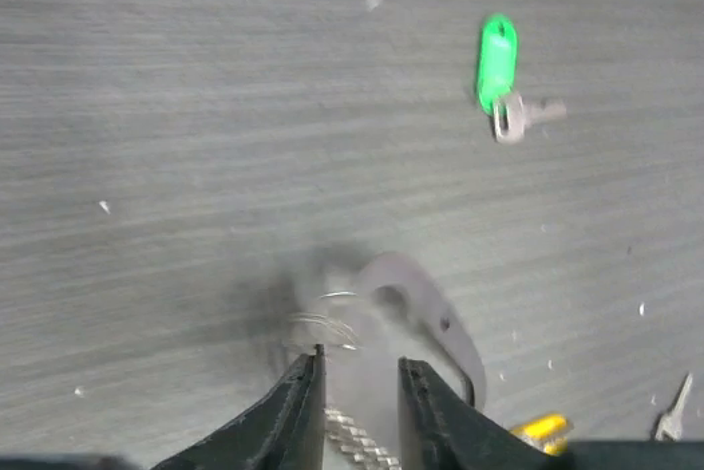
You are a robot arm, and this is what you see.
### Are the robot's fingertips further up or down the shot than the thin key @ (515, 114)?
Down.

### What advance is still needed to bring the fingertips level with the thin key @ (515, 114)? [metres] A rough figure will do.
Approximately 0.17 metres.

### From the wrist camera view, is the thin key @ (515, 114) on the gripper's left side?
No.

